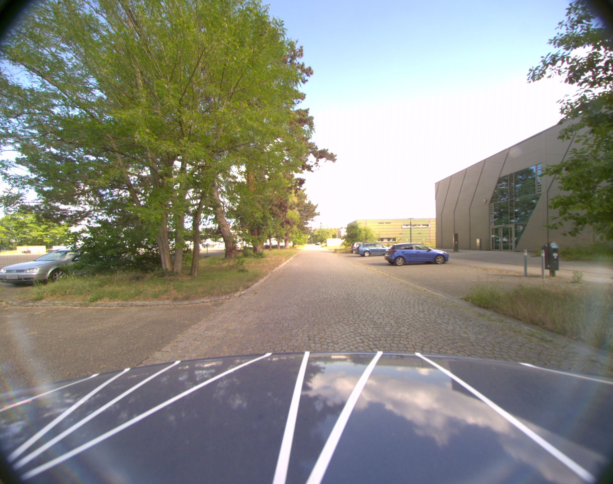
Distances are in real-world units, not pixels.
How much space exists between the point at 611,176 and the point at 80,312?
1078cm

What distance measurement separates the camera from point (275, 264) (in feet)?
49.6

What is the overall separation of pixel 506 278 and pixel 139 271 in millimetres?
15572

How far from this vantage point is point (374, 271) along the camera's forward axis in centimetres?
1327

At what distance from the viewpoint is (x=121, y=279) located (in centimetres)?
806

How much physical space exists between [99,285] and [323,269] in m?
10.2

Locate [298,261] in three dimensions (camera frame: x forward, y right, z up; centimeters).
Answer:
(2044, -91, -159)

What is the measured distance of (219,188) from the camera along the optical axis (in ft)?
18.7

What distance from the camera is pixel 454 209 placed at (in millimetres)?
28432

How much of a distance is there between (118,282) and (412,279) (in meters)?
11.9

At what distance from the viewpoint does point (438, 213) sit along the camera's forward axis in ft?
104

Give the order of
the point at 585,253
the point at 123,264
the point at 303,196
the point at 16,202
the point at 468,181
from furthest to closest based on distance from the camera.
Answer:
the point at 303,196, the point at 468,181, the point at 585,253, the point at 123,264, the point at 16,202

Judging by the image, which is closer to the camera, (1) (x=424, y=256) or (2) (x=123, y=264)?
(2) (x=123, y=264)

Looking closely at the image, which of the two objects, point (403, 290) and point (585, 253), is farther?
point (585, 253)

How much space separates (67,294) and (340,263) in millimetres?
14232

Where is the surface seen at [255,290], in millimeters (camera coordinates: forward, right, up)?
(7835, -1918, -1687)

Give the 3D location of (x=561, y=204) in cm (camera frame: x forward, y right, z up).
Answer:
(469, 553, 88)

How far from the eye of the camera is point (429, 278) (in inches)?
395

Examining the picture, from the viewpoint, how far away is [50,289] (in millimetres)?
7610

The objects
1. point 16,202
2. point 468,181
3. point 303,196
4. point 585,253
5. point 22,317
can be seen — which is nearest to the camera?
point 22,317

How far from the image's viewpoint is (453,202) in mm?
28419

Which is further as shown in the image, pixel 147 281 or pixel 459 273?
pixel 459 273

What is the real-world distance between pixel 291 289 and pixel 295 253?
23.3 m
